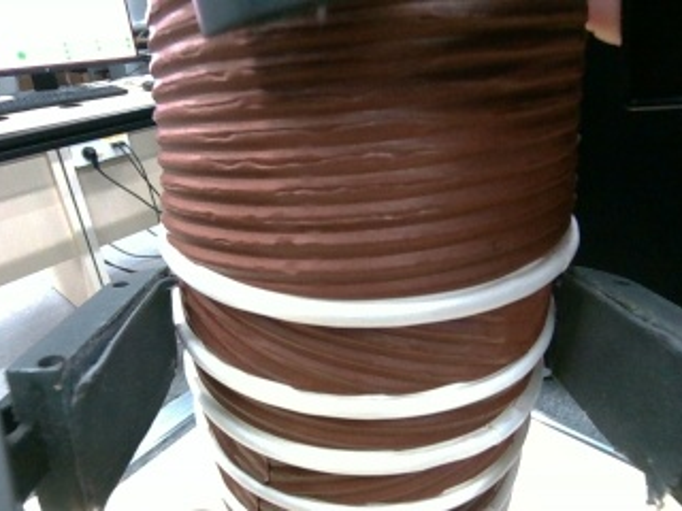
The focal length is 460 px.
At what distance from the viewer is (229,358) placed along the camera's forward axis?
71 mm

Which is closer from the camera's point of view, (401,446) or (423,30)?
(423,30)

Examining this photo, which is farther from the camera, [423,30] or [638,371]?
[638,371]

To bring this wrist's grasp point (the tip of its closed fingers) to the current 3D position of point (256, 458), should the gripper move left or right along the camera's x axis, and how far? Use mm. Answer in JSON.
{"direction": "left", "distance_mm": 21}

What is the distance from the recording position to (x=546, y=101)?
0.196 feet

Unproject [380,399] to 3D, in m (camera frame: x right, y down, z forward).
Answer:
(0.006, 0.020, 0.066)

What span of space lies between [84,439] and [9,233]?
146.0 centimetres

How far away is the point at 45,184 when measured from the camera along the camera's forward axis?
125.8cm

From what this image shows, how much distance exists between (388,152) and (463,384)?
0.036 meters

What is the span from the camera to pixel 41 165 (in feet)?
4.049

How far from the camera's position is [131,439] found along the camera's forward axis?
76 mm

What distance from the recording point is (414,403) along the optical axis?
6.6 centimetres

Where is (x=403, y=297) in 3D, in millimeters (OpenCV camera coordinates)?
(8, 5, 61)

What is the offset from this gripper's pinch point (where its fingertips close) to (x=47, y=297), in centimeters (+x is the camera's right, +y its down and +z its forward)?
(-116.9, 15.7, 167.8)

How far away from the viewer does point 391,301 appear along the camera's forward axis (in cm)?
6.0

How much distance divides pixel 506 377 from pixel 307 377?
0.100ft

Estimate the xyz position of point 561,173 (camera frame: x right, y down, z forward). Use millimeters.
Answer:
(32, -12, 67)

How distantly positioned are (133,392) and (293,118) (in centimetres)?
5.4

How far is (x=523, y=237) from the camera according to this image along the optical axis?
65mm

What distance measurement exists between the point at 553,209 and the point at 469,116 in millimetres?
23

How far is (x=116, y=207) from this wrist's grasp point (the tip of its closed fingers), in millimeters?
1497

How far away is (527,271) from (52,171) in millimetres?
1472

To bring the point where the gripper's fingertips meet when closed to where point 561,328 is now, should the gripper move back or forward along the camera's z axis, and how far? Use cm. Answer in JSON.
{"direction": "back", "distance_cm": 1.9}

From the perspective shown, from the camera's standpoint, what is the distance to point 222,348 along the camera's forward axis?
0.234 feet
